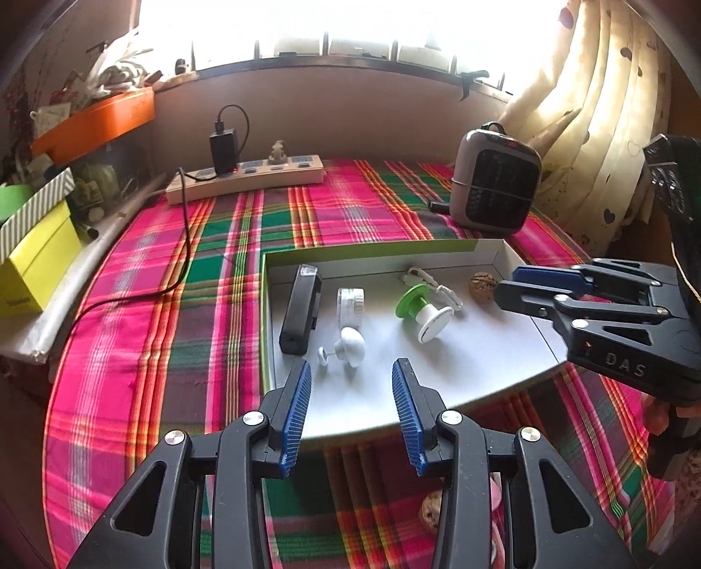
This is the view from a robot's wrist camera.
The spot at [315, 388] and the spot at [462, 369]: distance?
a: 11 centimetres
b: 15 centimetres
a
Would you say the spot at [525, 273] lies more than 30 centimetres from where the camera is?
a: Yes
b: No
b
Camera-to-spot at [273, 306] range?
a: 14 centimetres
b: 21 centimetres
b
